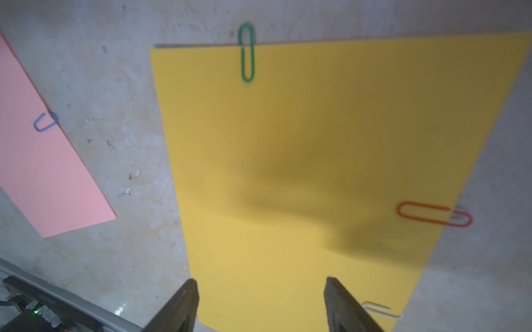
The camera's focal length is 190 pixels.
Q: If the camera were level and pointing due north, would the red paperclip located at (434,214) be toward the west or east?
A: East.
Q: Measuring horizontal pixel position from the image's left edge, is the green paperclip located at (246,55) farther from that edge than the red paperclip located at (434,214)?
A: No.
Q: Which way, leftward or rightward in the camera's view, must the pale paperclip located at (375,309) be slid to knock into the green paperclip located at (246,55)?
A: Leftward.
